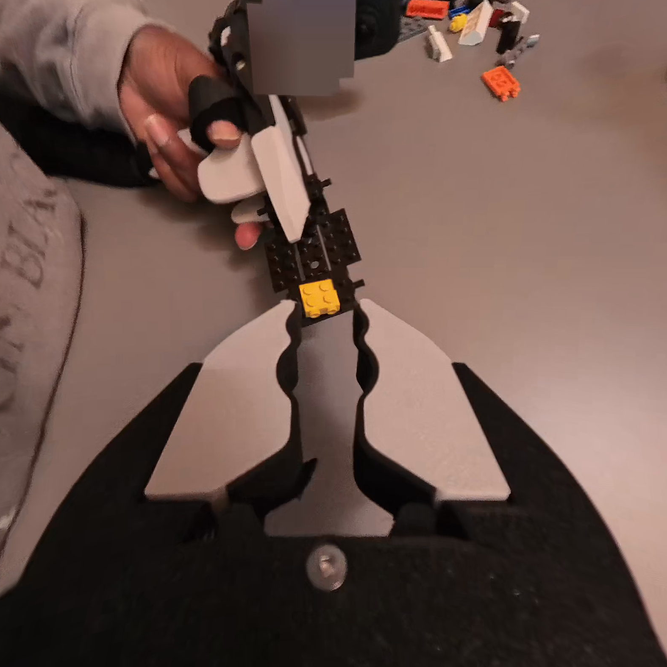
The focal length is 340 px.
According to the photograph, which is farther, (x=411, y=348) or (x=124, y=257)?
(x=124, y=257)

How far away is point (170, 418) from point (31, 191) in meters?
0.256

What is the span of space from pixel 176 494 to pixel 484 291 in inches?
7.98

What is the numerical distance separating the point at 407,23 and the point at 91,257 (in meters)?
0.326

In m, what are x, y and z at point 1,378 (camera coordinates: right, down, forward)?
(-0.194, 0.026, 0.198)

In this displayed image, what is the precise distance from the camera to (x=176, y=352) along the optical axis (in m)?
0.235

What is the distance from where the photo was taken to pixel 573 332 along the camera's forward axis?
199mm

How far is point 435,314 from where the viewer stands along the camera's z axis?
0.215 meters

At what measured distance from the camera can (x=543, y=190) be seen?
0.226m

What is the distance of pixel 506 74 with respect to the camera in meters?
0.253

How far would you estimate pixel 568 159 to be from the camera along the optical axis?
0.230 metres

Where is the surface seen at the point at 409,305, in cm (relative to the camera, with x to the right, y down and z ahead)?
(4.9, -1.9, 21.9)

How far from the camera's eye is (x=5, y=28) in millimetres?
229

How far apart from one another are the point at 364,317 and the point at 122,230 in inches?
10.00

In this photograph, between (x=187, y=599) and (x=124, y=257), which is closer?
(x=187, y=599)

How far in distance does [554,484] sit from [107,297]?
0.293m

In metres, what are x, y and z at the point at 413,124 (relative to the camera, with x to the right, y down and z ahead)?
(0.061, -0.160, 0.258)

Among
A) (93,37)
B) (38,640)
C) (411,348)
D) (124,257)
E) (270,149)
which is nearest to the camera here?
(38,640)

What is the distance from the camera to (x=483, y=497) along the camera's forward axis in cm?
6.4

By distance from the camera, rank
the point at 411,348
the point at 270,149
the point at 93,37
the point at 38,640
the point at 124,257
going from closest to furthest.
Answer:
1. the point at 38,640
2. the point at 411,348
3. the point at 270,149
4. the point at 93,37
5. the point at 124,257

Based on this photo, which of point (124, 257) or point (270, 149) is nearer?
point (270, 149)

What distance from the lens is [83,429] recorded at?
0.754 feet
